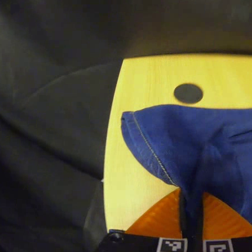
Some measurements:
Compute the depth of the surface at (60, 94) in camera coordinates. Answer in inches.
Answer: The surface at (60, 94) sits about 15.9in away.
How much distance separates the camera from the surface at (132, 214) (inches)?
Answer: The surface at (132, 214) sits about 5.9in away.
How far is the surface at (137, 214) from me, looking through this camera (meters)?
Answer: It's roughly 0.148m from the lens.
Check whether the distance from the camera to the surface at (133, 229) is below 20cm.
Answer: yep
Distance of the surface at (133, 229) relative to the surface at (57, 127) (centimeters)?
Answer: About 46.1cm.
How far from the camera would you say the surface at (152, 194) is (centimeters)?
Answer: Maybe 15.6cm.
